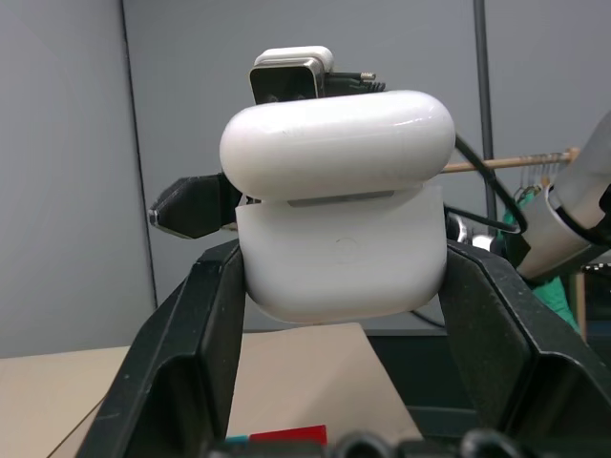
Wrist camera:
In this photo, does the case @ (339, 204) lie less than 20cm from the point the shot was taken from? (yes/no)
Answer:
Yes.
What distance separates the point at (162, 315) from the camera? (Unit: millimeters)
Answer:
Around 67mm.
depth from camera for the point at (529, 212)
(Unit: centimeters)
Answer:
Around 30.2cm.
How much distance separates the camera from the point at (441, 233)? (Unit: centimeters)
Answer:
Around 9.1cm.
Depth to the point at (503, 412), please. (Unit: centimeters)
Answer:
Around 6.5cm.
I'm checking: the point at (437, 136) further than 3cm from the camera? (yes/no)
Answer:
Yes.
